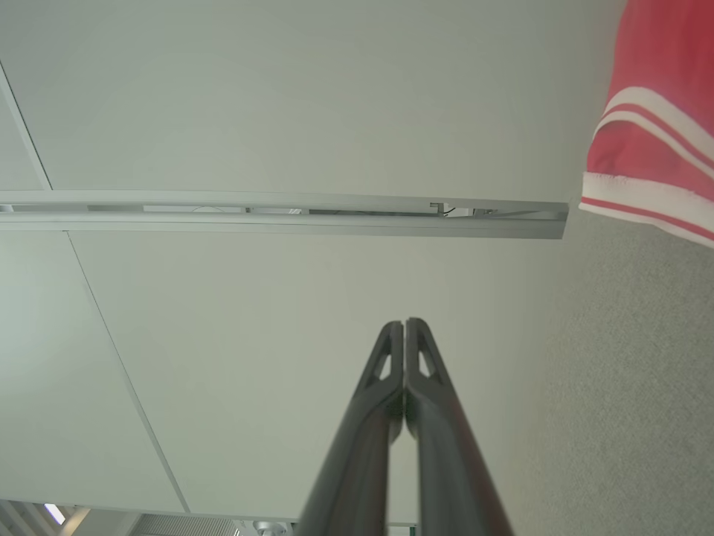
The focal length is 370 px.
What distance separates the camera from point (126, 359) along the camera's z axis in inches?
38.96

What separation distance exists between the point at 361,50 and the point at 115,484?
1.436 meters

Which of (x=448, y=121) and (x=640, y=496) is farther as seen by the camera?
(x=448, y=121)

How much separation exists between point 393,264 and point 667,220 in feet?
1.956

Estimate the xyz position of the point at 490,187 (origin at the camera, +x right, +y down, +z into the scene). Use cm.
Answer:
(24.6, -14.8, 66.1)

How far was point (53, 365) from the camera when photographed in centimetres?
105.6

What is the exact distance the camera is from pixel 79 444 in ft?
3.908

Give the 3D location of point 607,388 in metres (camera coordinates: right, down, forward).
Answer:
(0.194, 0.093, 0.255)

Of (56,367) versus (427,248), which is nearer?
(427,248)

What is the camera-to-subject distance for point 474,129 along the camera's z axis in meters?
0.626

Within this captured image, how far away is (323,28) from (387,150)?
20.5 centimetres

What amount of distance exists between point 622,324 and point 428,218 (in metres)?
0.488

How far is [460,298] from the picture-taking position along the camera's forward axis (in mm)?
752

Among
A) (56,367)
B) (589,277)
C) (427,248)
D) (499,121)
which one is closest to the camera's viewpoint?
(589,277)

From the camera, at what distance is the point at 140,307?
912 mm

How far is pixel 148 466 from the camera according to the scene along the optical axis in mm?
1177

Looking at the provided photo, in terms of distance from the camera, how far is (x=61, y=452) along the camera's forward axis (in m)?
1.227

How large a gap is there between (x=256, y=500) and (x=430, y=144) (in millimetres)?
1167

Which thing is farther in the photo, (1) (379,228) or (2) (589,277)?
(1) (379,228)

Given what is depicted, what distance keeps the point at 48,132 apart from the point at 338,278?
2.019 ft

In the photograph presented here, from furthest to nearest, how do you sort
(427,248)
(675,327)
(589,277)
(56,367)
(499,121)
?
(56,367) > (427,248) > (499,121) > (589,277) > (675,327)

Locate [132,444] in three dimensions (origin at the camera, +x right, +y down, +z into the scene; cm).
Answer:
(-68.5, 54.0, 114.8)

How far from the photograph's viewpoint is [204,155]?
0.729m
